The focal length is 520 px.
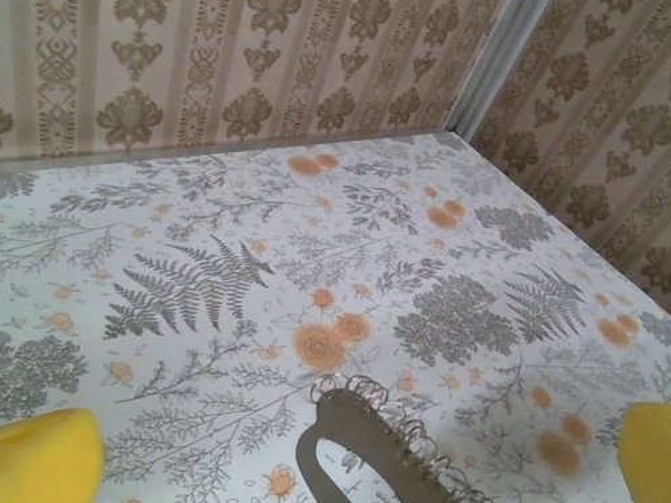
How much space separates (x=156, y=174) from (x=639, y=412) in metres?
0.513

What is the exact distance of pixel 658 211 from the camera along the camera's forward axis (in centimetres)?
70.4

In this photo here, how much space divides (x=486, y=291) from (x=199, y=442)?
0.348m

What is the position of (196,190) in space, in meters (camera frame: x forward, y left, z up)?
(0.533, 0.141, 0.063)

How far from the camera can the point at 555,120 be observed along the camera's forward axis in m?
0.792

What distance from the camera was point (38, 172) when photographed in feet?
1.567

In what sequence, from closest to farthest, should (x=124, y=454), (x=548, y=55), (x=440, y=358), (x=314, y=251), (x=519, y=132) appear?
(x=124, y=454)
(x=440, y=358)
(x=314, y=251)
(x=548, y=55)
(x=519, y=132)

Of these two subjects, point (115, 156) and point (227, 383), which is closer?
point (227, 383)

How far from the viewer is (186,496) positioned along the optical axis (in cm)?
31.8

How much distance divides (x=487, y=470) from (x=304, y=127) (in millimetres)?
485

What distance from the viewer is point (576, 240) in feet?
2.380

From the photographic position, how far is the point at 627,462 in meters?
0.091

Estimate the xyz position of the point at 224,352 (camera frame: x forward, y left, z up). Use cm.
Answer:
(40.2, 8.5, -7.7)

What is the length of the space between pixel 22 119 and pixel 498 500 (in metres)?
0.523

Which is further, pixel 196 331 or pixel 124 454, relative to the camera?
pixel 196 331

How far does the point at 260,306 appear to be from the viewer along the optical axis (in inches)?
17.64

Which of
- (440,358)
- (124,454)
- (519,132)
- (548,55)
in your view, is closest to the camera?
(124,454)

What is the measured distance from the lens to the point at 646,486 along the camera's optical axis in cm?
8.5

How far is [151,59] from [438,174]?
40.4 cm

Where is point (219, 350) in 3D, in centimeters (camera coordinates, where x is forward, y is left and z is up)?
(40.1, 8.9, -7.5)

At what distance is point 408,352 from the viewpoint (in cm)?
46.4

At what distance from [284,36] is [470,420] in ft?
1.479

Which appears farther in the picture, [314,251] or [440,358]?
[314,251]
